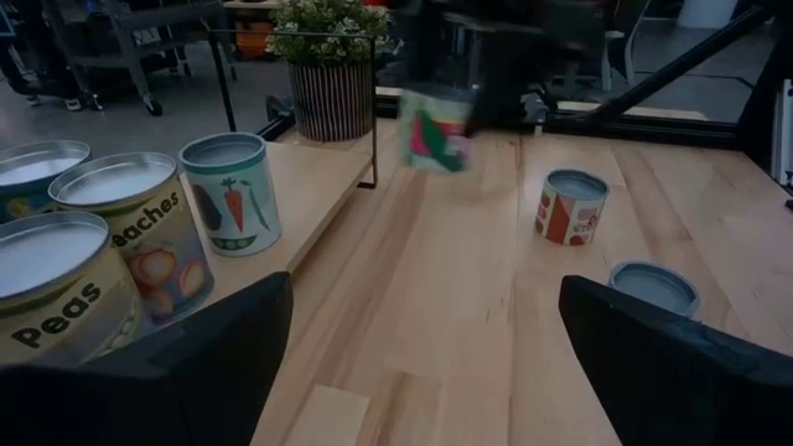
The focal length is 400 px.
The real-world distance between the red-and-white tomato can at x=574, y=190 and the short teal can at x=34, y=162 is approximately 17.5 in.
